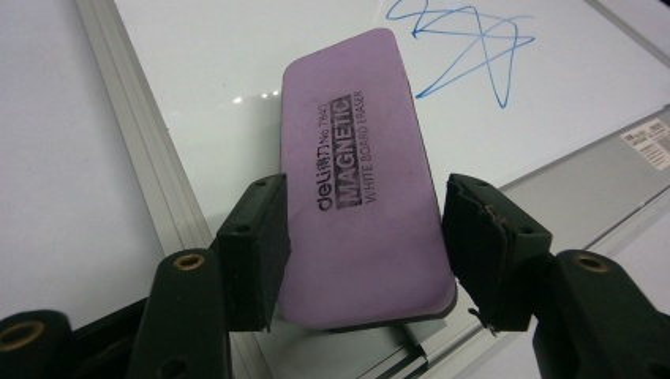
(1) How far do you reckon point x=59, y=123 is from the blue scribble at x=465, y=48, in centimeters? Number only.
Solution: 24.6
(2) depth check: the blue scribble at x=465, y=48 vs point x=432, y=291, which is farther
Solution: blue scribble at x=465, y=48
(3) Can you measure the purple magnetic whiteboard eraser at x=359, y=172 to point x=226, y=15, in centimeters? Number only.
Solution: 15.7
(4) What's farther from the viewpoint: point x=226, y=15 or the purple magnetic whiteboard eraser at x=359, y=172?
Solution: point x=226, y=15
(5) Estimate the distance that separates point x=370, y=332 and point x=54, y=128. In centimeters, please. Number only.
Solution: 15.4
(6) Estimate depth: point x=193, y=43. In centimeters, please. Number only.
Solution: 18.3
